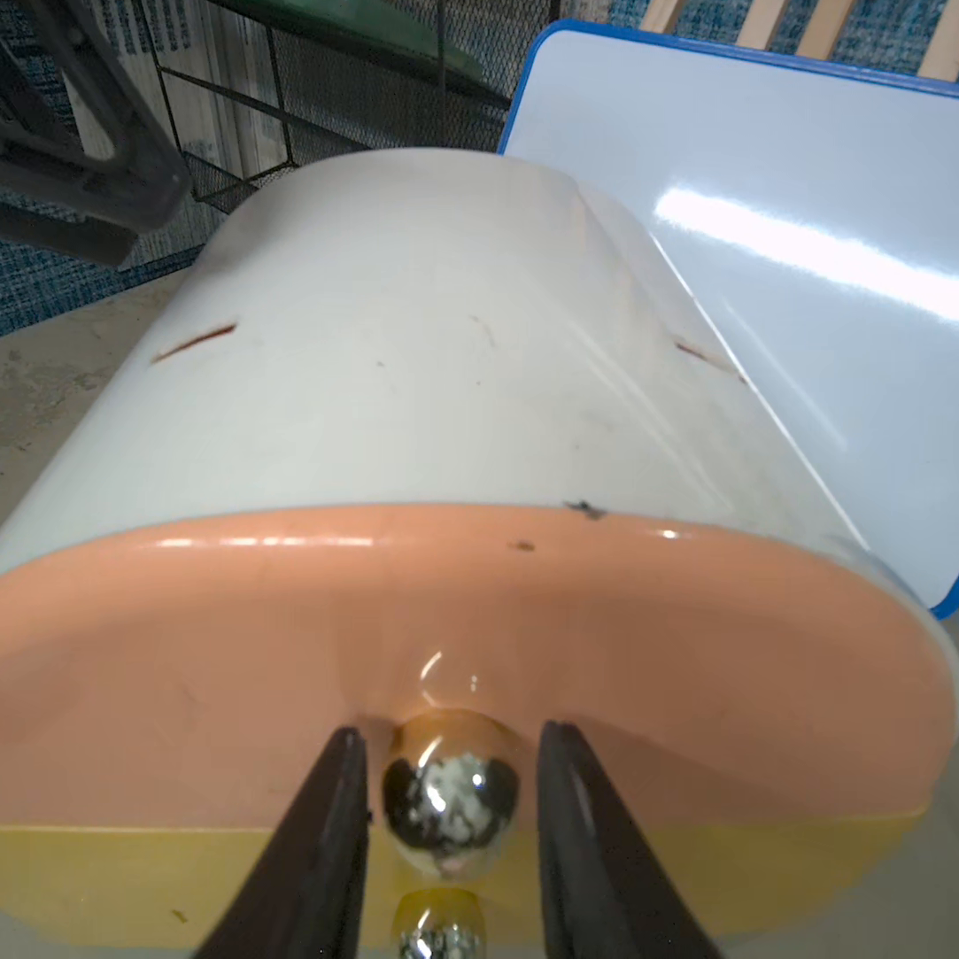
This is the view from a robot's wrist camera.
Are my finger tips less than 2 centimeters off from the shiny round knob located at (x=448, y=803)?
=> Yes
